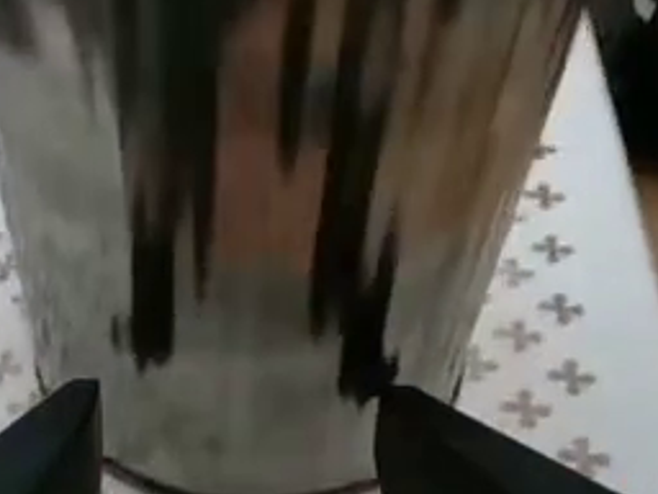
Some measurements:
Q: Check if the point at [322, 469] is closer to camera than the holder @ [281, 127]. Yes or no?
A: No
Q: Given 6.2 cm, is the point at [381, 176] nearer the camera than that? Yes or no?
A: No
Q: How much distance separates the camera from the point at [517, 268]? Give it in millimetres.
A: It's about 167 mm away.
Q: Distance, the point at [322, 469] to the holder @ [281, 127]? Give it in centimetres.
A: I get 5.9 cm.
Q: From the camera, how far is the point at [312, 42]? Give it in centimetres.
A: Around 7.6 cm.
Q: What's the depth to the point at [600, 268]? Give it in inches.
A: About 6.7 in.
